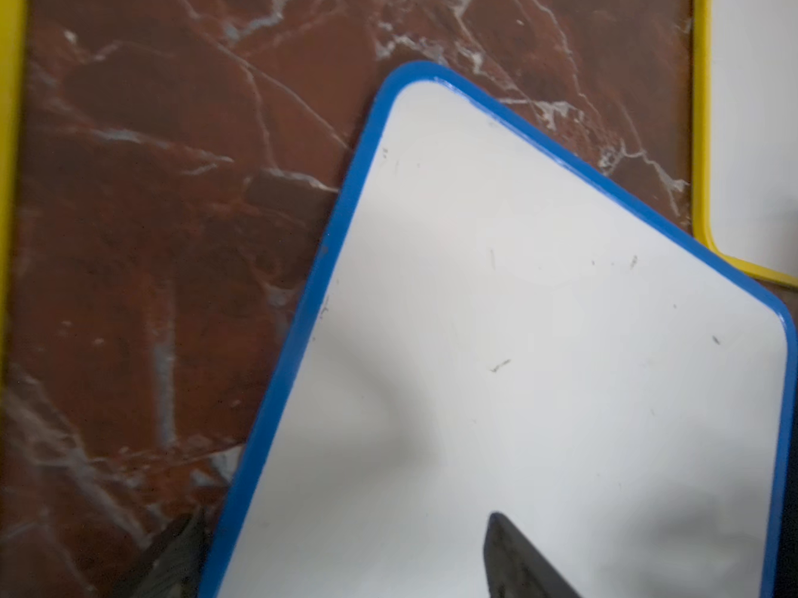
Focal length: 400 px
versus the yellow-rimmed whiteboard at (x=791, y=58), is the blue-rimmed whiteboard at (x=531, y=359) farther or closer in camera depth?
closer
If the goal is clearance from the yellow-rimmed whiteboard at (x=791, y=58), is the correct sideways move for the gripper right or left?
left
Should the gripper translate right or left in the image frame to increase separation from the blue-rimmed whiteboard at (x=531, y=359)?
left
